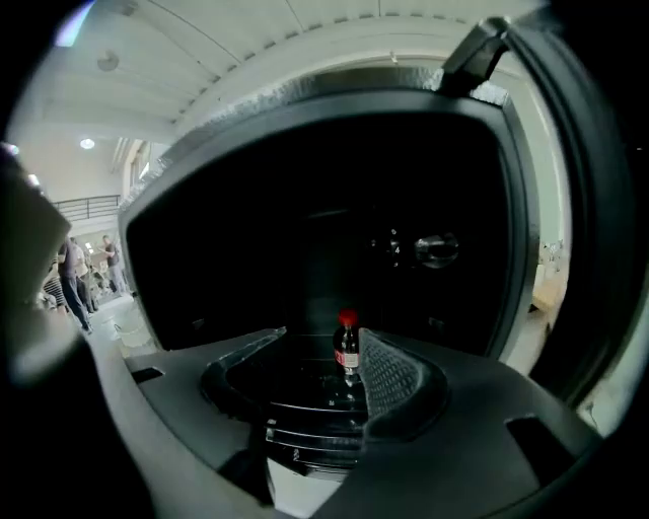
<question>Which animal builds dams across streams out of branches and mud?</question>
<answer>The beaver builds dams out of branches and mud.</answer>
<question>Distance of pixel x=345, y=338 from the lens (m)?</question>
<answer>0.233m</answer>
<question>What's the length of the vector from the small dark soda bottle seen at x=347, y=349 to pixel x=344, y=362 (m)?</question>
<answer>0.029m</answer>
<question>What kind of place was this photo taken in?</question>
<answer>It was taken indoors, in a bright room with a high white ceiling.</answer>
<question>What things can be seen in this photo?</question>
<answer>A red-capped bottle, black gripper jaws, people, a railing and ceiling lights.</answer>
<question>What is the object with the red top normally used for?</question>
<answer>It is used for holding a drink.</answer>
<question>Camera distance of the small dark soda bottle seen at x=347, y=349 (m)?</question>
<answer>0.226m</answer>
